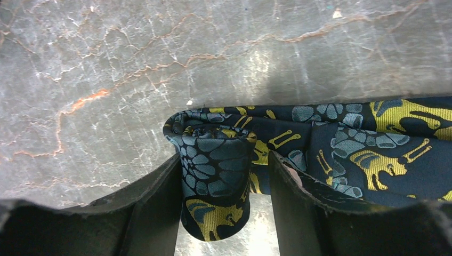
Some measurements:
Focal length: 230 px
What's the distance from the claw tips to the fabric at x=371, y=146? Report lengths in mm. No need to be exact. 82 millimeters.
